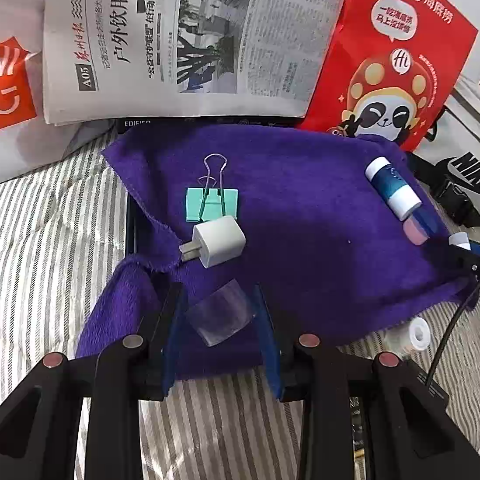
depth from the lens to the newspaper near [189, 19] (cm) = 17.7
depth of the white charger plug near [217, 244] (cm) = 17.8
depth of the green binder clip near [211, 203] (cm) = 21.4
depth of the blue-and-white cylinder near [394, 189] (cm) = 25.8
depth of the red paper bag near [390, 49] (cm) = 21.2
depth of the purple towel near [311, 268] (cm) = 20.8
